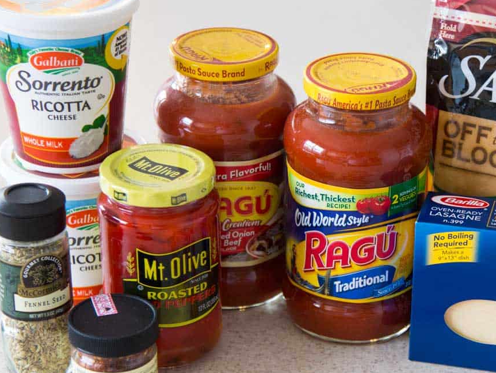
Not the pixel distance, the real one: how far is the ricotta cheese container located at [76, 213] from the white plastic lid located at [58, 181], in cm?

2.9 centimetres

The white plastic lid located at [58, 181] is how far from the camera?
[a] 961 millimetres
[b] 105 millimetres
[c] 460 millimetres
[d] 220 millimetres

[a]

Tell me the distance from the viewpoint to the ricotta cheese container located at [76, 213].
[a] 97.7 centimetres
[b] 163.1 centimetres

[a]

